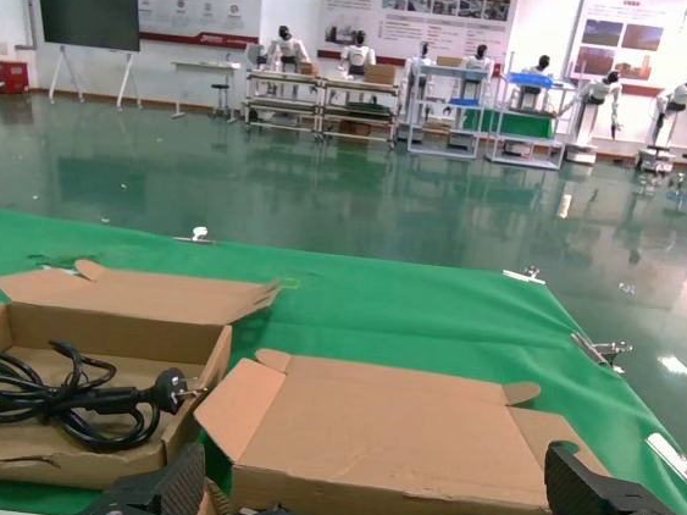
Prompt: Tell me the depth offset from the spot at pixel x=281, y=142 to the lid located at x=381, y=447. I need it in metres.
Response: -5.78 m

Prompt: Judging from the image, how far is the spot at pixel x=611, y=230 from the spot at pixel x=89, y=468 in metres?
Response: 4.84 m

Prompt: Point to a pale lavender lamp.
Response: This image doesn't seem to have a pale lavender lamp in it.

